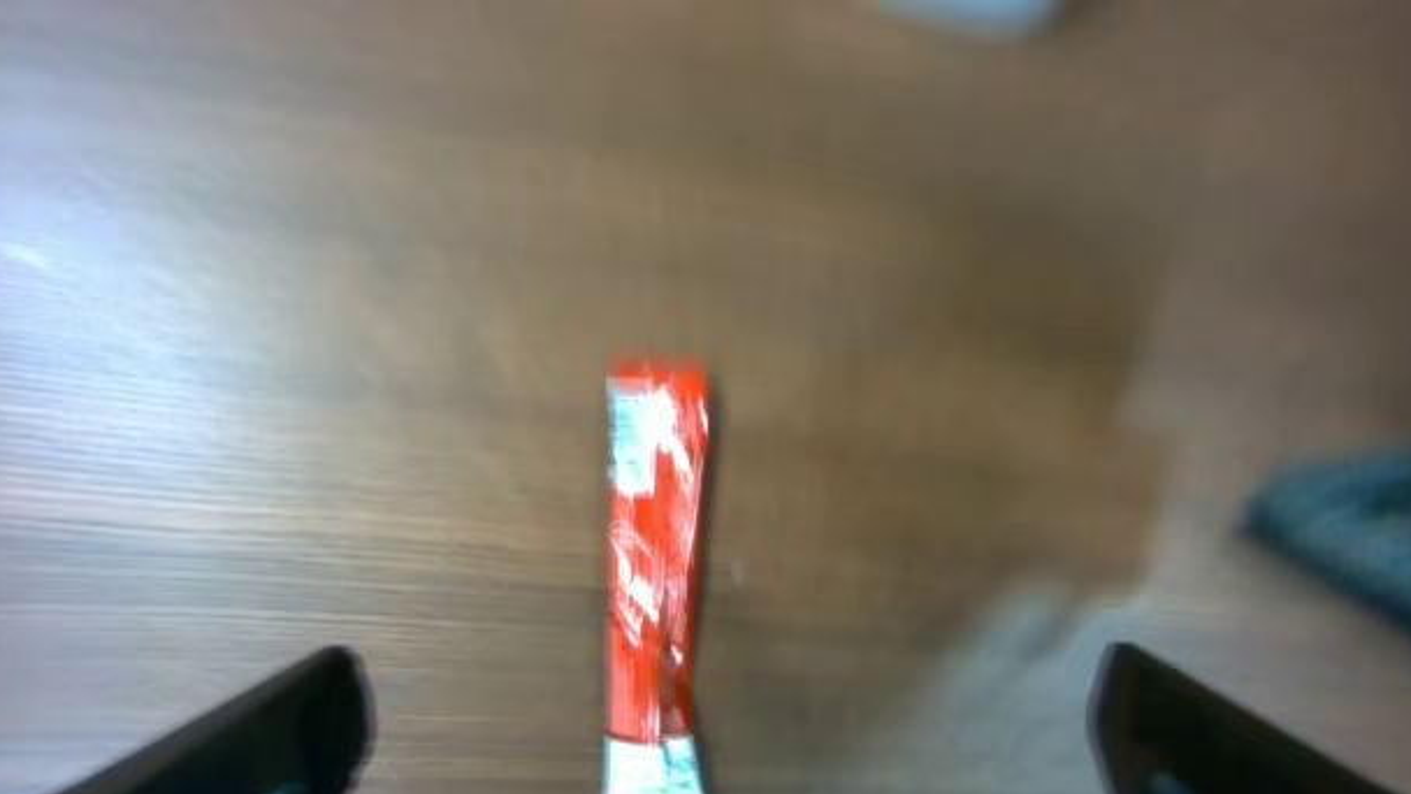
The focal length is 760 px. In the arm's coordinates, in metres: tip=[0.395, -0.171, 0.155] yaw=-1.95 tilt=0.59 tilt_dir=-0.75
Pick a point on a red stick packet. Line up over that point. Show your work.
Red stick packet: pixel (655, 393)
Where the gripper would land: (615, 561)
Gap right in the image ≈ 0.011 m
Gap up in the image ≈ 0.055 m
Image right, in the arm's axes = (cos(yaw), sin(yaw)) = (cos(-1.95), sin(-1.95)) = (-0.370, -0.929)
Image up, in the arm's axes = (-sin(yaw), cos(yaw)) = (0.929, -0.370)
Move = gap right × image right + gap up × image up = 0.011 × (-0.370, -0.929) + 0.055 × (0.929, -0.370) = (0.047, -0.031) m
Goal = tip + move = (0.395, -0.171) + (0.047, -0.031) = (0.442, -0.202) m
Distance to move = √(0.047² + (-0.031)²) = 0.056 m
Lined up to begin with (within 0.02 m)? 0.056 ≥ 0.02, so no
